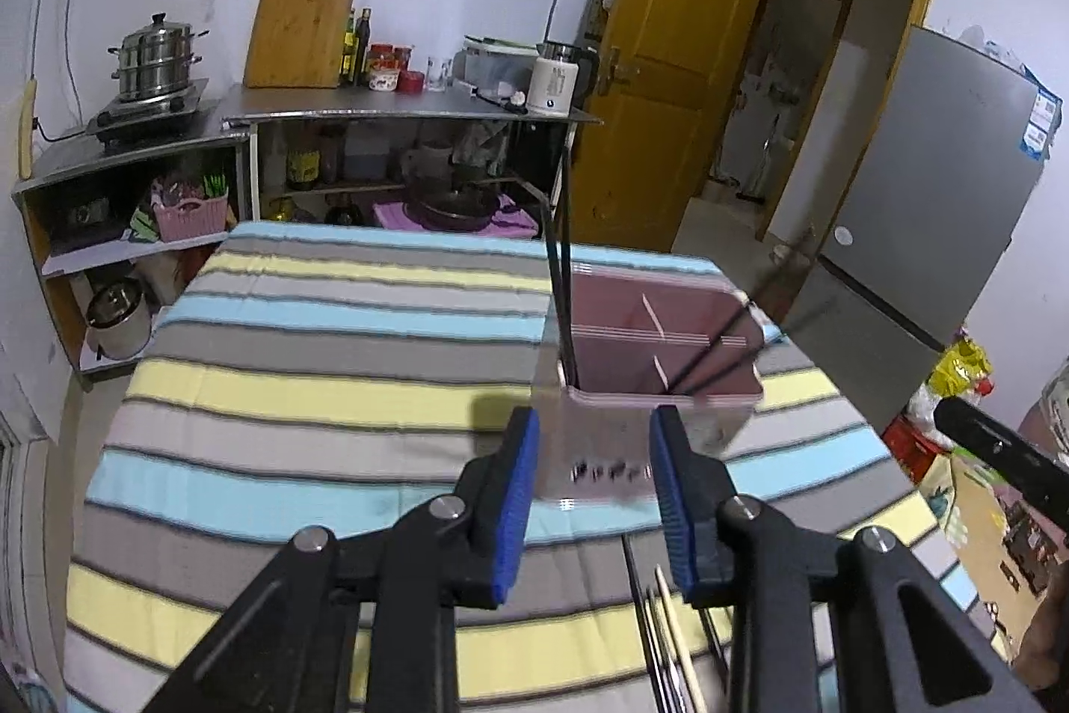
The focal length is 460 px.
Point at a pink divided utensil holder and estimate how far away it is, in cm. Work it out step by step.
Position in the image: (666, 304)
Edges: (648, 272), (648, 494)
Apparent span = 494 - 272 = 222 px
Physical span ~ 16.6 cm
Distance = focal length * physical span / apparent span = 460 * 16.6 / 222 = 34.4 cm
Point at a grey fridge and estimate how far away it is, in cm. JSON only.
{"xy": [949, 173], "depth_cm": 89.0}
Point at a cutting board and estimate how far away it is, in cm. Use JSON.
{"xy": [297, 45], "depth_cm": 103.9}
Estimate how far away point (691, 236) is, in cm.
286.0
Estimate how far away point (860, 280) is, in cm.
115.0
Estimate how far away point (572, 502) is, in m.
0.31
